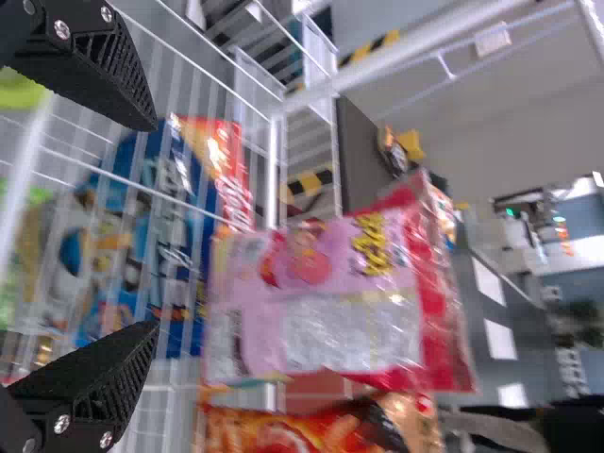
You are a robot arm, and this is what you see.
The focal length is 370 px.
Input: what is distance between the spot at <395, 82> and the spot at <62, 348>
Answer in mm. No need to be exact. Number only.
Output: 1460
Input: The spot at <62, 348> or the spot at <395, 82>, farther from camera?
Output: spot at <395, 82>
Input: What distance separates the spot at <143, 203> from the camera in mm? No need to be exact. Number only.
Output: 406
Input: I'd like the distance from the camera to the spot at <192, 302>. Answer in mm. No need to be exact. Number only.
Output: 385
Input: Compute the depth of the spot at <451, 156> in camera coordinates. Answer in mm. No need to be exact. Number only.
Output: 1655
